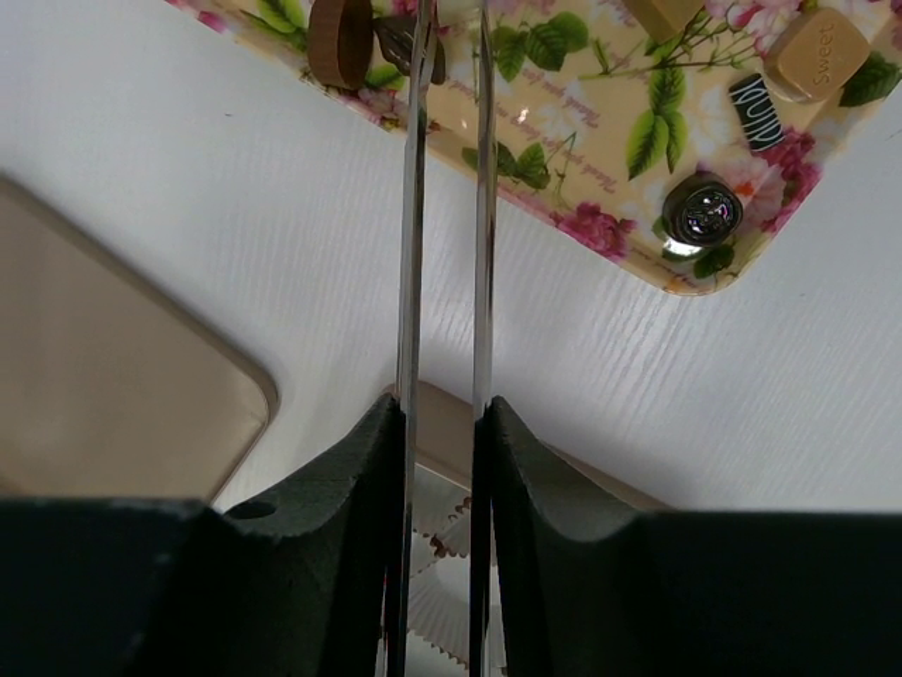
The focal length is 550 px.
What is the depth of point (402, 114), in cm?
21.5
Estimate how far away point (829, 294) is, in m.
0.23
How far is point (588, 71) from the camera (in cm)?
20.5
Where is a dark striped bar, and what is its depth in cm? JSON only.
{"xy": [758, 113], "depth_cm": 19.7}
